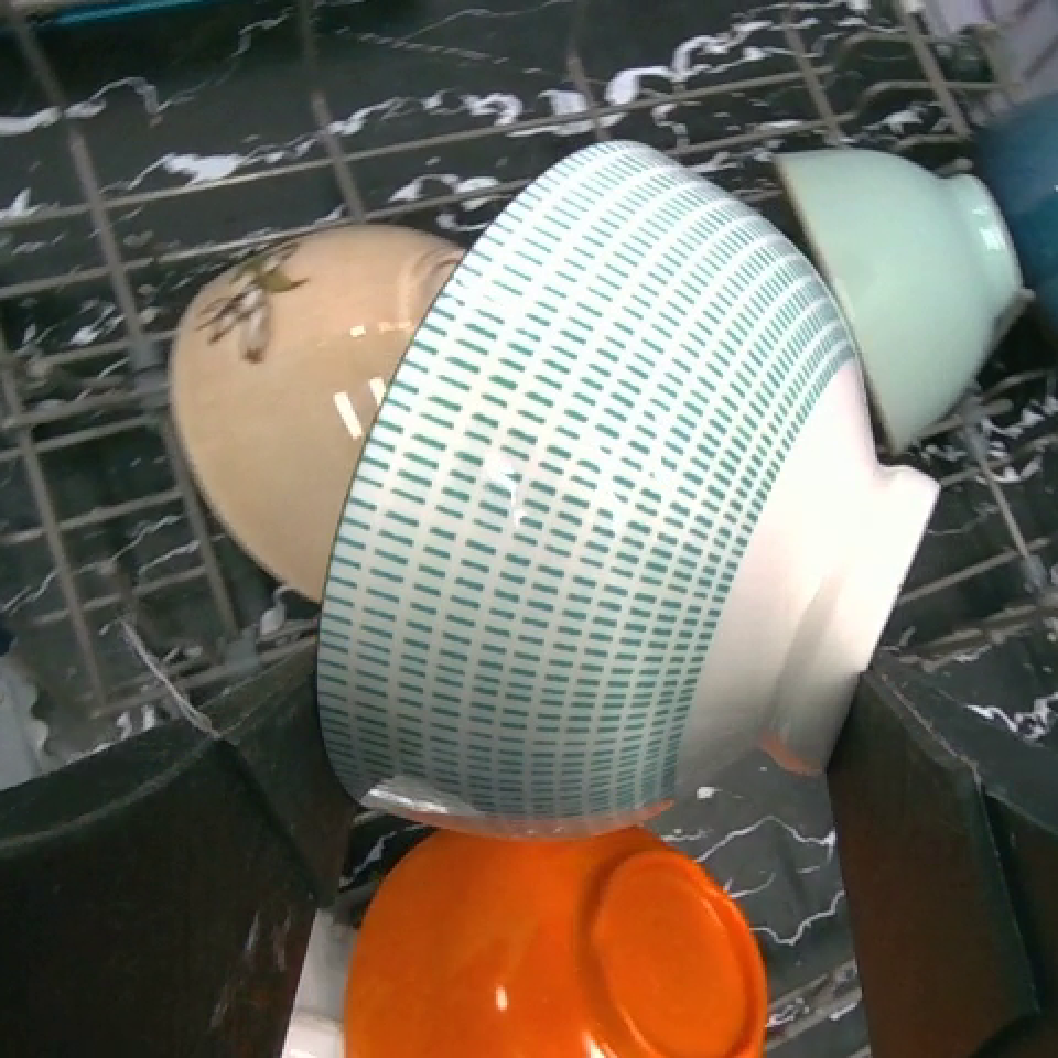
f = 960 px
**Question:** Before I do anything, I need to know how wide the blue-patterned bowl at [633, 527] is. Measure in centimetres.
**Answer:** 6.8 centimetres.

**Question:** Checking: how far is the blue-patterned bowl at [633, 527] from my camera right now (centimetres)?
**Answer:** 10.8 centimetres.

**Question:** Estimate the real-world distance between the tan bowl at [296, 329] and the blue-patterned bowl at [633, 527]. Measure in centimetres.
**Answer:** 16.3 centimetres.

